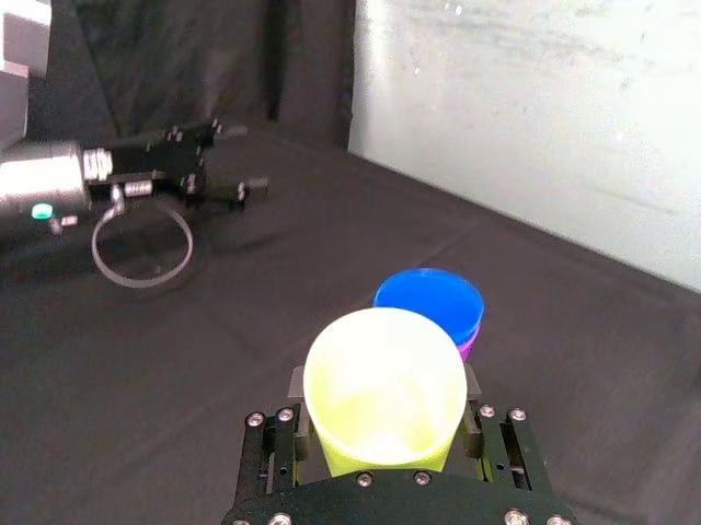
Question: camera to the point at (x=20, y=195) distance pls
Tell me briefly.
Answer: The range from the camera to the point at (x=20, y=195) is 0.33 meters.

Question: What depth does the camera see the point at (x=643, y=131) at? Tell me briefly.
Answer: The estimated depth of the point at (x=643, y=131) from the camera is 0.61 meters.

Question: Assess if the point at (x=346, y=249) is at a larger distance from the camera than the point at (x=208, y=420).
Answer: yes

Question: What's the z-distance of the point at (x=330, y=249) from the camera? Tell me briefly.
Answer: From where the picture was taken, the point at (x=330, y=249) is about 0.47 meters away.

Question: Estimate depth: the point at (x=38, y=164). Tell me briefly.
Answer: The point at (x=38, y=164) lies at roughly 0.34 meters from the camera.

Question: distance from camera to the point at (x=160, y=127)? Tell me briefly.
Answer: Seen from the camera, the point at (x=160, y=127) lies at a depth of 0.79 meters.

